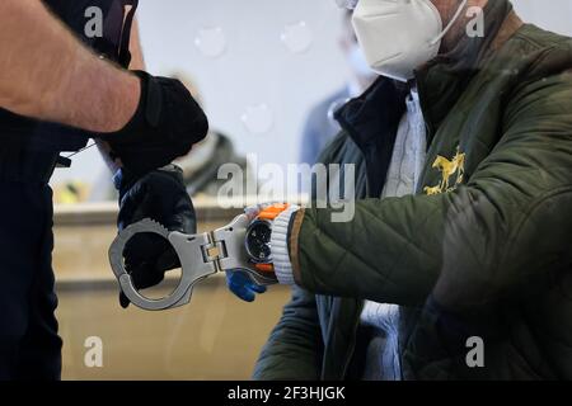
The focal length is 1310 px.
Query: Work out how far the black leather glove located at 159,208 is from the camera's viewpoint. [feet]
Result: 5.3
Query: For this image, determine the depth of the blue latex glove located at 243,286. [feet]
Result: 5.3
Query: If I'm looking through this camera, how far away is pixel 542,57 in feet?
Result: 5.1
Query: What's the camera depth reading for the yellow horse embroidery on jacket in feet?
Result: 5.1
